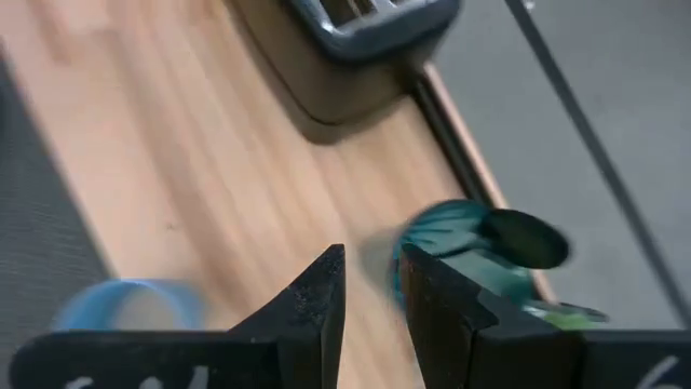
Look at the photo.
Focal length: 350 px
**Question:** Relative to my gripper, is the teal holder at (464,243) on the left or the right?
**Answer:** right

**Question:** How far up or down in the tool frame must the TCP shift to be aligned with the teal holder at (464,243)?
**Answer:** down 5.0 cm

